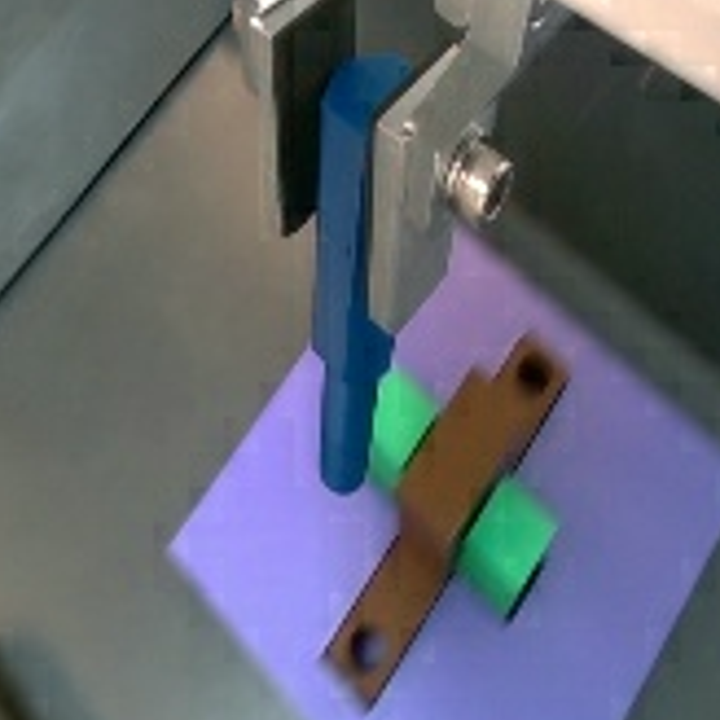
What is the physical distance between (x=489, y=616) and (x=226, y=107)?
0.365m

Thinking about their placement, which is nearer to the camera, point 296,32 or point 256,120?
point 296,32

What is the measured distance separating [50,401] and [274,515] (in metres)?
0.203

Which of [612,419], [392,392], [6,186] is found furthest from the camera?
[6,186]

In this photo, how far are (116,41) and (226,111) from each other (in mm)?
96

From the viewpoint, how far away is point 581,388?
15.87 inches

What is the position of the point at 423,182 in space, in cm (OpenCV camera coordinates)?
(1.1, -2.2, 11.6)

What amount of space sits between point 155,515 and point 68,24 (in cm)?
29.6

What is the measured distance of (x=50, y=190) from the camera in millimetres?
521

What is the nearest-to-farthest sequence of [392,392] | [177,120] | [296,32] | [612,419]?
[296,32]
[392,392]
[612,419]
[177,120]

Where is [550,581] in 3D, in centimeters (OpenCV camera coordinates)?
(10.2, 8.9, 37.0)

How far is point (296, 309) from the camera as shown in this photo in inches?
19.40

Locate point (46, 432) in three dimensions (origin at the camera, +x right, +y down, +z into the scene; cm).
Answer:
(-22.5, 3.9, 47.7)

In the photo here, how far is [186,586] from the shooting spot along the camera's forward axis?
1.432 ft

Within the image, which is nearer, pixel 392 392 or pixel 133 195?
pixel 392 392

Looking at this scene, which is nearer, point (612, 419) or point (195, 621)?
point (612, 419)

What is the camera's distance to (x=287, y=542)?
0.387 meters

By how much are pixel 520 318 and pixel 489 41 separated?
0.318 meters

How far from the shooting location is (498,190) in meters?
0.114

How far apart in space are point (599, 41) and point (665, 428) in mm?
171

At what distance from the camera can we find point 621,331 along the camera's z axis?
0.470 meters

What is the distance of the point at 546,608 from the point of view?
1.202 ft

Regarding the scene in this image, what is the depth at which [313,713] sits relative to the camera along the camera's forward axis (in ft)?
1.171
